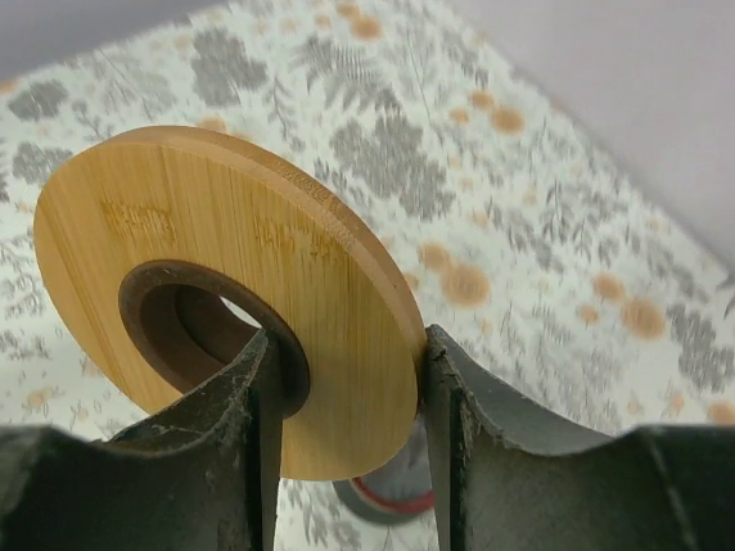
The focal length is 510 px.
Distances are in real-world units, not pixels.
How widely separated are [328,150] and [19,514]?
0.531 metres

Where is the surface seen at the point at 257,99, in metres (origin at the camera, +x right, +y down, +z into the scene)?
(-0.125, -0.199, 0.568)

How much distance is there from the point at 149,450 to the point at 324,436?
85 mm

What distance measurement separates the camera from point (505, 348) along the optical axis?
45.7 centimetres

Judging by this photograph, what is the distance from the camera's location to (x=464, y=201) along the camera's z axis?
52.4 centimetres

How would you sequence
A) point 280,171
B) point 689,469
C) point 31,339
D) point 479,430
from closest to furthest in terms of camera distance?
point 689,469 → point 479,430 → point 280,171 → point 31,339

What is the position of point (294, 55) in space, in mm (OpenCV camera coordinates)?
(-87, -264, 601)

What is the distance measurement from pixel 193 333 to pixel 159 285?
0.093ft

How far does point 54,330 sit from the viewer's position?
438 millimetres

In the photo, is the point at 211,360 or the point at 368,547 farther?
the point at 368,547

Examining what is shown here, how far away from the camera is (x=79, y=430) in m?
0.403

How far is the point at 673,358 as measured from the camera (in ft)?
1.515

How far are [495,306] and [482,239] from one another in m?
0.072

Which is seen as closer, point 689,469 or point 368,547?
point 689,469

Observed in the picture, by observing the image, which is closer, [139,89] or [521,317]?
[521,317]

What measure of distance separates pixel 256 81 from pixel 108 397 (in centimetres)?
37.6

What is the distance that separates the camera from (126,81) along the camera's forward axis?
1.866 feet

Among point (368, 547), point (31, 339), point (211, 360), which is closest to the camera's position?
point (211, 360)

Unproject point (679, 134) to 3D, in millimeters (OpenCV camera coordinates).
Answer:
(303, -138, 488)

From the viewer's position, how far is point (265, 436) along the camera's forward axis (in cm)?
10.1

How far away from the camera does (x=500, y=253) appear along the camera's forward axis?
50.0 cm

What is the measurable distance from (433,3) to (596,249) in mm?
392

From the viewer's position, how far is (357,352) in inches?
4.80
